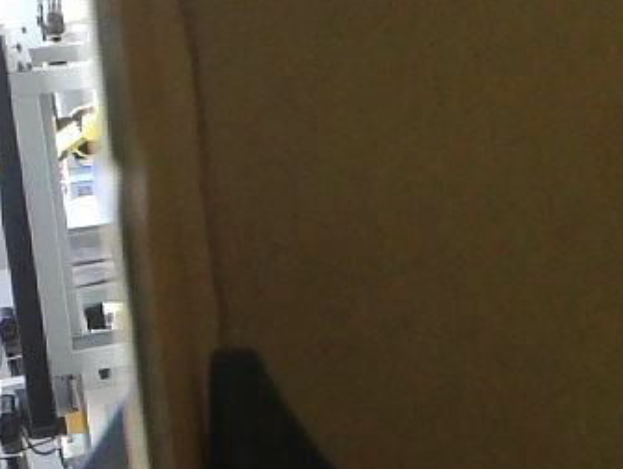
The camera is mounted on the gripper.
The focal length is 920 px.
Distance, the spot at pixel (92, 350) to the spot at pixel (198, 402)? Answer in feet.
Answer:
8 ft.
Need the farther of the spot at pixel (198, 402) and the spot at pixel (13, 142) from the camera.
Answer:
The spot at pixel (13, 142).
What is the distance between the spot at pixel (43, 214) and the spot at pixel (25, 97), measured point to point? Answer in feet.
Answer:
1 ft.
